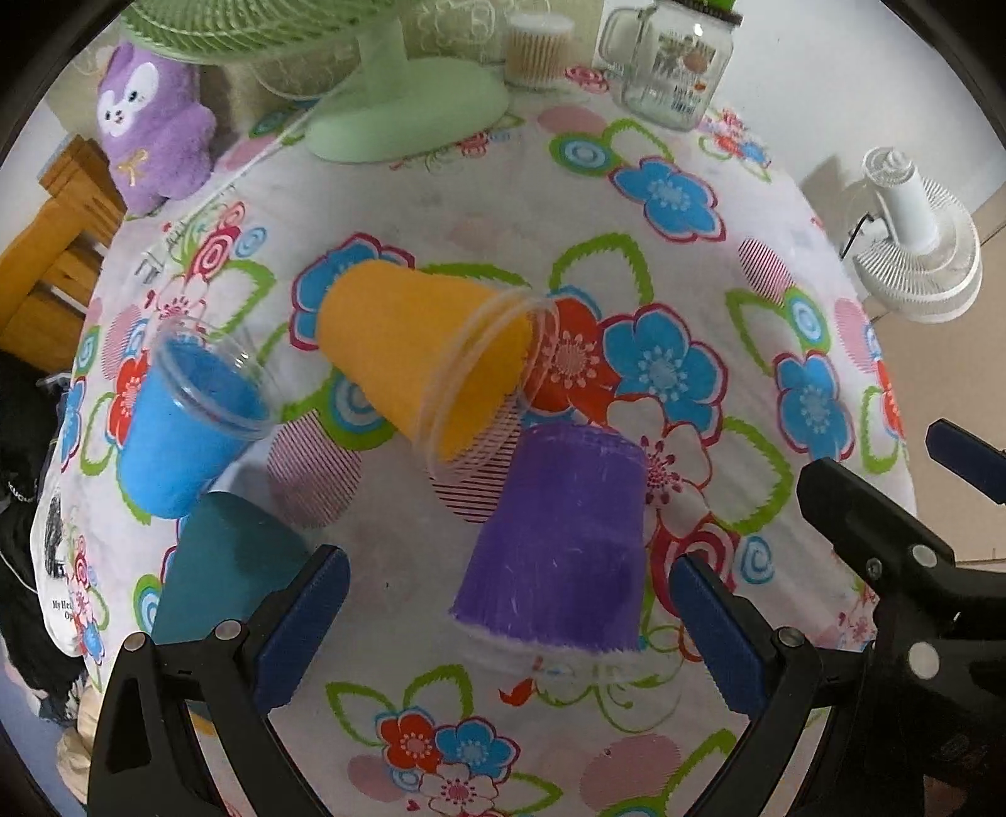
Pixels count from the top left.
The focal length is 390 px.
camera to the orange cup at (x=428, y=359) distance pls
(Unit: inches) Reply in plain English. Measured from the camera, the orange cup at (x=428, y=359) is 4.3 in away.
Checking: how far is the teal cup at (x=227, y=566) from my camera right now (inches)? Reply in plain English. The distance from the camera to the teal cup at (x=227, y=566) is 4.5 in.
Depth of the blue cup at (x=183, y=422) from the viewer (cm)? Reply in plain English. The blue cup at (x=183, y=422) appears at a camera distance of 11.4 cm.
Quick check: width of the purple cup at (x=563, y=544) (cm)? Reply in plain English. To fit around the purple cup at (x=563, y=544), the fingers should spread 5.5 cm.
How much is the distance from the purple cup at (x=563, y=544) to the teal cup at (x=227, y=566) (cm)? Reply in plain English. The real-world distance between the purple cup at (x=563, y=544) and the teal cup at (x=227, y=566) is approximately 12.5 cm.
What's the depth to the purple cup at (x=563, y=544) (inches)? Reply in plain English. The purple cup at (x=563, y=544) appears at a camera distance of 4.3 in.
